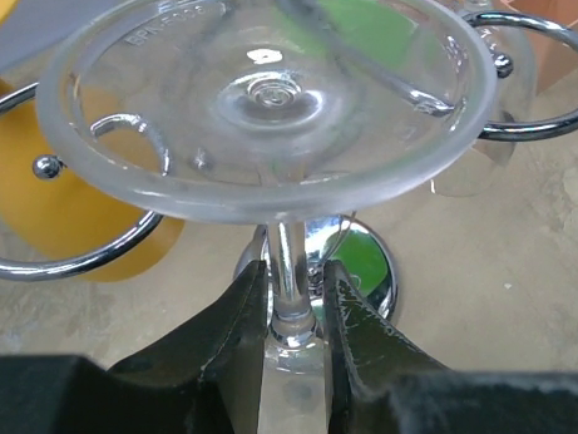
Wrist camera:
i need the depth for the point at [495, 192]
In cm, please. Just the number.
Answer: 45.8
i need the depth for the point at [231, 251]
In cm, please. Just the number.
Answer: 46.4
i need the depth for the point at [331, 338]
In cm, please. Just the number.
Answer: 9.0
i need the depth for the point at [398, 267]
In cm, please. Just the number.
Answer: 43.5
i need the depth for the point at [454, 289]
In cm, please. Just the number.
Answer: 41.8
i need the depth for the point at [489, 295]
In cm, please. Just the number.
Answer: 41.1
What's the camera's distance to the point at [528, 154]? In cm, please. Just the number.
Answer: 47.4
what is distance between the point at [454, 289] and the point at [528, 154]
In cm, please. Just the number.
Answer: 16.9
